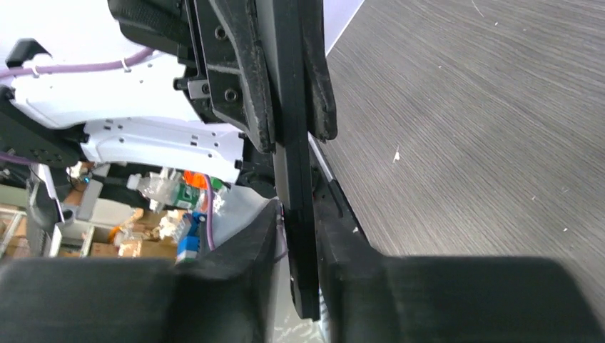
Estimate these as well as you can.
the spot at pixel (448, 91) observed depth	378 millimetres
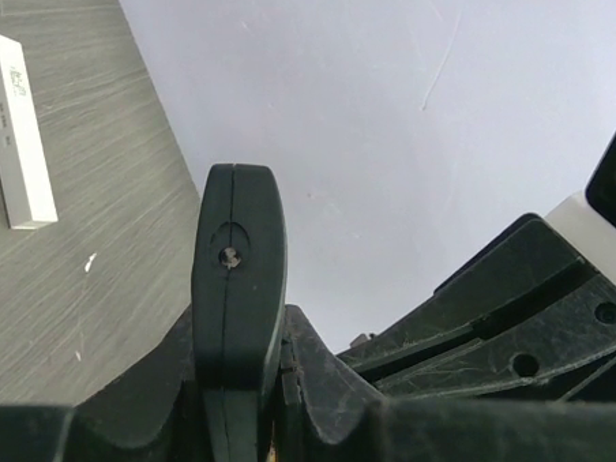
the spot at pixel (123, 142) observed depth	630 millimetres
